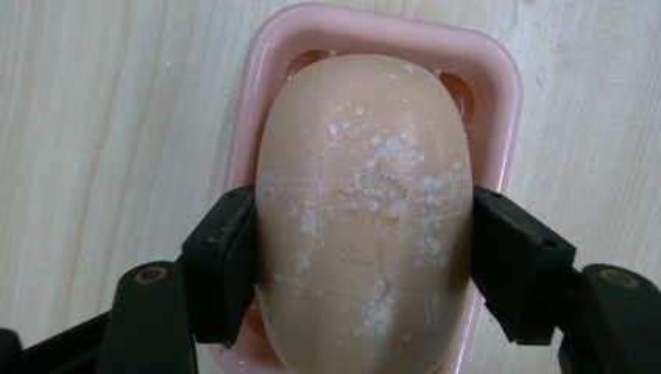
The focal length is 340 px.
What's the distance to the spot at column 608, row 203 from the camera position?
5.2 inches

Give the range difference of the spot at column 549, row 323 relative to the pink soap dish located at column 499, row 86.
-1.2 inches

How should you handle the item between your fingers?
Grip it firmly but gently on both sides, since soap can be slippery and could slide out.

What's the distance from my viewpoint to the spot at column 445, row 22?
5.2 inches

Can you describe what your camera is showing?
Two black gripper fingers are on either side of a peach-coloured bar of soap with white specks, over a pink soap dish on a pale wood-grain surface.

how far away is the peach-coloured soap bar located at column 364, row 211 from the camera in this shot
2.9 inches

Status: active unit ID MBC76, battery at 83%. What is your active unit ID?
My active unit ID is MBC76.

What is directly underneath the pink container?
The pink container is on a pale surface with a wood-grain look.

